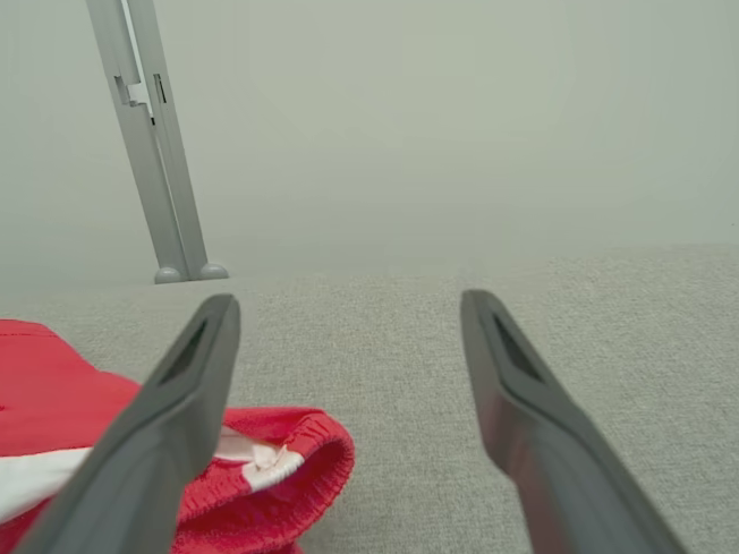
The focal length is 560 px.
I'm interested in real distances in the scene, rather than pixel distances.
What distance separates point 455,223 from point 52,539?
2.398ft

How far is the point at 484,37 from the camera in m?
0.659

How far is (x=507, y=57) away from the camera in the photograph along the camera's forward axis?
670mm

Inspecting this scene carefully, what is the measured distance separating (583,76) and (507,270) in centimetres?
36.6

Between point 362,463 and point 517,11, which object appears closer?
point 362,463

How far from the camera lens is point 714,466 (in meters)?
0.267

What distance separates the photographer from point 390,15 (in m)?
0.643

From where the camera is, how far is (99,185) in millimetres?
725

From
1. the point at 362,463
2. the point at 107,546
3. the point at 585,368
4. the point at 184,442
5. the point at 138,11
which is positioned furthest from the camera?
the point at 138,11

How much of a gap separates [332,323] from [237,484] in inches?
7.91

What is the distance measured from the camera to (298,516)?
7.88 inches

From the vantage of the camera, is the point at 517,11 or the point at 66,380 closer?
the point at 66,380

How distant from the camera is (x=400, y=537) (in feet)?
0.779

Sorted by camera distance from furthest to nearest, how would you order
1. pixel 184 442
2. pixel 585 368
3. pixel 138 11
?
pixel 138 11 → pixel 585 368 → pixel 184 442

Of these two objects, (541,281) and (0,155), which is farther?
(0,155)

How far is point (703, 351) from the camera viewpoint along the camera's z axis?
34.1cm

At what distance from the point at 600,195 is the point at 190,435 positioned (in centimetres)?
76.1

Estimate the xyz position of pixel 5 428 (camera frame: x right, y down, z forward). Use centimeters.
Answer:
(-15.6, 6.5, 22.9)

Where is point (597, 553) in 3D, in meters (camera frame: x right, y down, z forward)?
(0.025, 0.030, 0.064)

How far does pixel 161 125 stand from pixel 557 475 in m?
0.716

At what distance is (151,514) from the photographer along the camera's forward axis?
6.9 centimetres

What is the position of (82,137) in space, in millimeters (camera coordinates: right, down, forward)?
(-371, -180, 694)

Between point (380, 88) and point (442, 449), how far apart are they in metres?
0.510
